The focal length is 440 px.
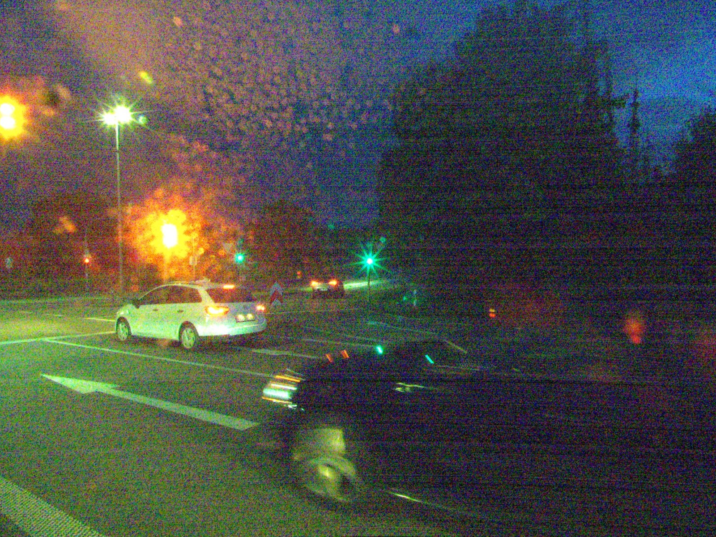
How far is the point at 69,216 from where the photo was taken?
168ft

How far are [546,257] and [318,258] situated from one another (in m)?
55.3

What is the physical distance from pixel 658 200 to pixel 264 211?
60663 mm

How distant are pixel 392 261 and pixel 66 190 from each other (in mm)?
38936

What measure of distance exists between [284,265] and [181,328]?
5954cm

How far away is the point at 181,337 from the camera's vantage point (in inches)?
379

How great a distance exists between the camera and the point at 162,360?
27.4 ft

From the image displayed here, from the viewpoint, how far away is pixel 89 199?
175 ft

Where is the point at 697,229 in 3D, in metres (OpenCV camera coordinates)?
(11.67, -1.28, 14.42)

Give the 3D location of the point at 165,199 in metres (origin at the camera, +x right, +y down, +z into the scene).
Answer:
(-7.58, -2.63, 17.95)

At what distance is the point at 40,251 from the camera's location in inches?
2053

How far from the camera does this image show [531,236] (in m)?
17.7

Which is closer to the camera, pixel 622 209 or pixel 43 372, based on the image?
pixel 43 372

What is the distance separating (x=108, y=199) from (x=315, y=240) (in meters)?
28.4

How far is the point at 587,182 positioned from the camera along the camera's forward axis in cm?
1672

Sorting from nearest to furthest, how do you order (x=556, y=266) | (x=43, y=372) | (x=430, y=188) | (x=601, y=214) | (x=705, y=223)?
(x=43, y=372) < (x=705, y=223) < (x=601, y=214) < (x=556, y=266) < (x=430, y=188)

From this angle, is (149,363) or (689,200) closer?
(149,363)

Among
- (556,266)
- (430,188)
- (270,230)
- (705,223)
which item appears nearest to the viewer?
(705,223)

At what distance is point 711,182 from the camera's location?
641 inches

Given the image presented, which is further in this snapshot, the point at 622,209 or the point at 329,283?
the point at 329,283

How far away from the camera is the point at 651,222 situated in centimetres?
1626

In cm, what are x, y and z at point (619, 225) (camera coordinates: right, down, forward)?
(1028, -161, 1673)

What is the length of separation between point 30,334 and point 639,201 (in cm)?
1983
